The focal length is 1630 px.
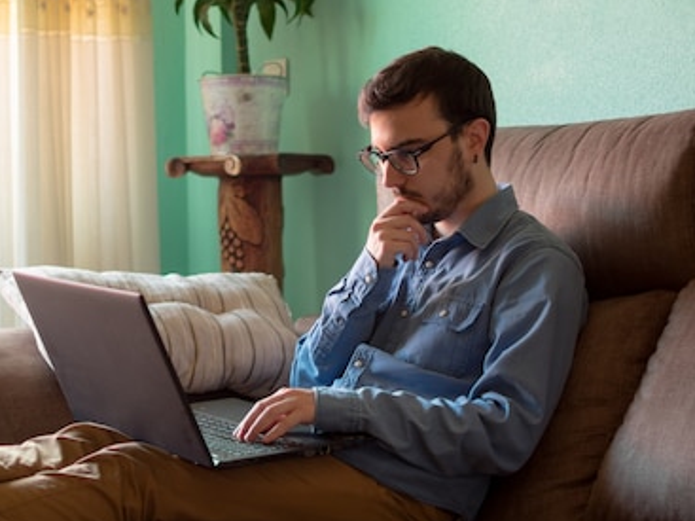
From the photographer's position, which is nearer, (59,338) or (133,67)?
(59,338)

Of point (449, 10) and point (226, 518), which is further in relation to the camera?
point (449, 10)

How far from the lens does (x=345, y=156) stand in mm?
3611

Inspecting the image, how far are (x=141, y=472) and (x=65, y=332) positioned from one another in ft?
0.90

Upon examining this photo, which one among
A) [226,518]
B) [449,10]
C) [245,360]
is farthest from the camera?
[449,10]

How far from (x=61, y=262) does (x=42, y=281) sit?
1.44m

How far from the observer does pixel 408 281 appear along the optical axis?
257 cm

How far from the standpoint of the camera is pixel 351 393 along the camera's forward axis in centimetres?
230

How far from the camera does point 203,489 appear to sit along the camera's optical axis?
223 cm

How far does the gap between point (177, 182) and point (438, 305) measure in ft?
5.84

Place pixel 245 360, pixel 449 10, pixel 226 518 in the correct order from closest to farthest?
1. pixel 226 518
2. pixel 245 360
3. pixel 449 10

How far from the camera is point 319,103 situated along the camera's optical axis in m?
3.69

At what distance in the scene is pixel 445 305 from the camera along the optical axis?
7.99 ft

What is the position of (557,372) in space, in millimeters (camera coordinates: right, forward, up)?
(300, 2328, -159)

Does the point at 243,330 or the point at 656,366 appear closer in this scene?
the point at 656,366

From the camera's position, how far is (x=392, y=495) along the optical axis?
7.59 feet

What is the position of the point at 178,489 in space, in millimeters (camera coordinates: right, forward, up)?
(-230, 2212, -312)

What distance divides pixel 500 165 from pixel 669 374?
1.87 feet

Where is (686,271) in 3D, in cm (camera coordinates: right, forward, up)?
(49, 237, -2)

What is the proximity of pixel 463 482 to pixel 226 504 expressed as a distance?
1.15 feet

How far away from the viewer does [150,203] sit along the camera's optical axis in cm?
383

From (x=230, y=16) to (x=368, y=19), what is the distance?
315 mm

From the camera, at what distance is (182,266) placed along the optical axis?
4.13 metres
